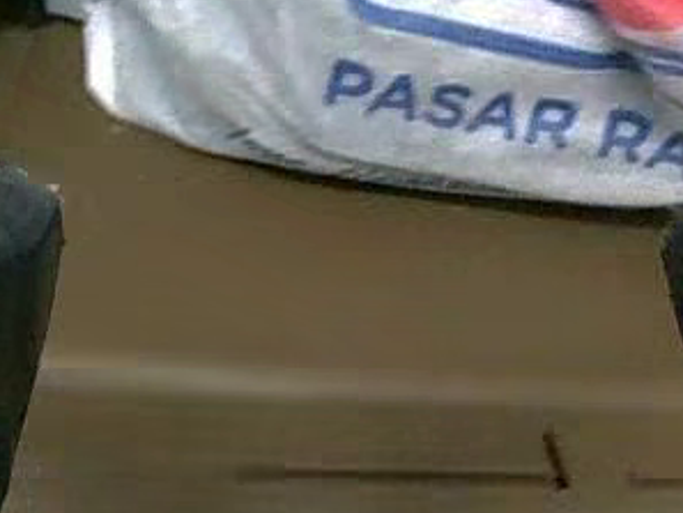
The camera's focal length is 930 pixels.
Compute the depth of pixel (323, 185) in camera coordinates.
a) 5.7 inches b) 11.1 inches c) 1.5 inches d) 3.0 inches
b
Compute the depth of pixel (270, 272) in camera coordinates.
a) 4.9 inches b) 10.0 inches c) 20.2 inches
b
Compute the depth of pixel (403, 357) in camera coordinates.
a) 6.1 inches b) 9.3 inches c) 4.1 inches d) 2.7 inches
b
Compute the depth of pixel (313, 249) in camera coordinates.
a) 10.4 inches b) 5.5 inches
a
Compute the depth of pixel (173, 475) in camera coordinates.
a) 7.8 inches b) 15.5 inches
a
